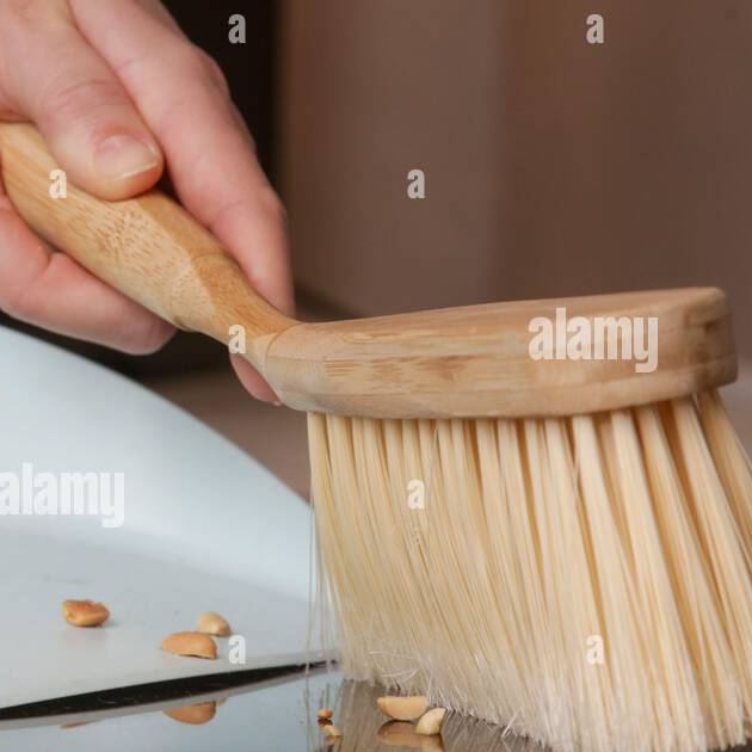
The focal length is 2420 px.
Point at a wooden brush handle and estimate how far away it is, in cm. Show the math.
Pixel: (390, 343)
Edge pixels: (18, 213), (726, 380)
Span in the image = sqrt((726 - 18)^2 + (380 - 213)^2) = 727 px
True span ≈ 20.7 cm
Depth = focal length * true span / span in the image = 2420 * 20.7 / 727 = 68.9 cm
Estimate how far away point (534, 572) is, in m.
0.685
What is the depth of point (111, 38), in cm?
85.7
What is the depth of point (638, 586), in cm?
66.8
